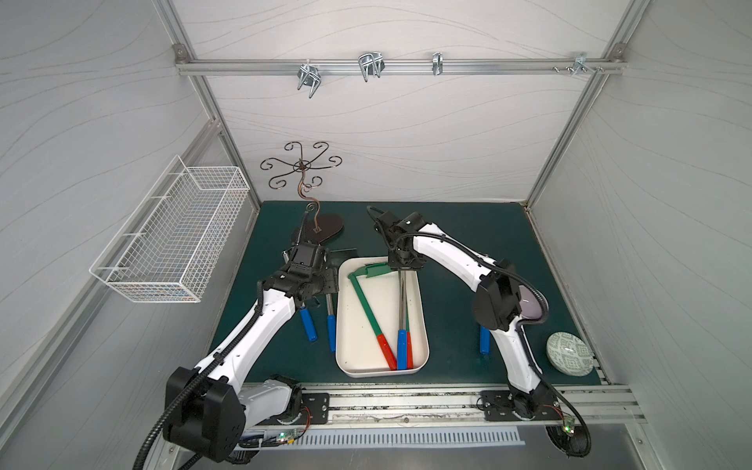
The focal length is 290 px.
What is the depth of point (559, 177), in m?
1.092
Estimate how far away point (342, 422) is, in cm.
74.0
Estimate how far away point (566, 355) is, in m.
0.835
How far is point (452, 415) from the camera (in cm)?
74.5
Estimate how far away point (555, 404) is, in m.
0.758
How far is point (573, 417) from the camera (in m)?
0.724
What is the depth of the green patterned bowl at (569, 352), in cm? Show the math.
Actual span ≈ 11.0 cm
Opposite edges: (559, 369), (579, 336)
Span in pixels = √((579 - 559)² + (369 - 336)²) = 39 px
Distance = focal length · actual span / span in pixels = 290 · 11.0 / 39 = 81.8 cm
